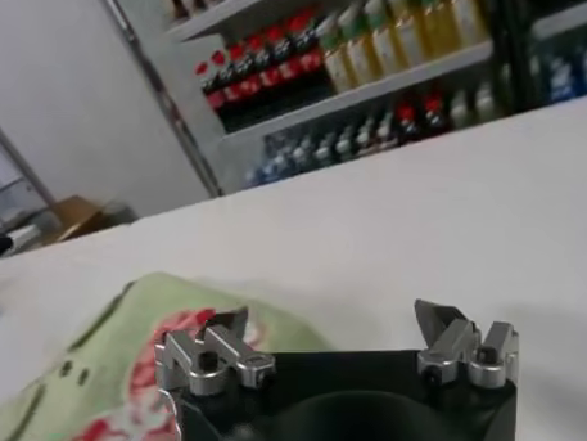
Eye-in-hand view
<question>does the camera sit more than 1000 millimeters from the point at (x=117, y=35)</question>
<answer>Yes</answer>
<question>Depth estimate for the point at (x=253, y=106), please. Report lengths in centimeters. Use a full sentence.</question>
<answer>Relative to the camera, the point at (x=253, y=106) sits at a depth of 137.4 centimeters.</answer>
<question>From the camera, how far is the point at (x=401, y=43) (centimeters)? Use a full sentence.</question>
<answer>The distance from the camera to the point at (x=401, y=43) is 111.2 centimeters.</answer>
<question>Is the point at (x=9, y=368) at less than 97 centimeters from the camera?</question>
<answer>Yes</answer>
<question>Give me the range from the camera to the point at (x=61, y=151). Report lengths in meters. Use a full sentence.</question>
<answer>The point at (x=61, y=151) is at a depth of 2.648 meters.</answer>
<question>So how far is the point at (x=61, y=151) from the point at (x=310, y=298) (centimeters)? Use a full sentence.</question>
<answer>Measured point to point, the point at (x=61, y=151) and the point at (x=310, y=298) are 273.2 centimeters apart.</answer>
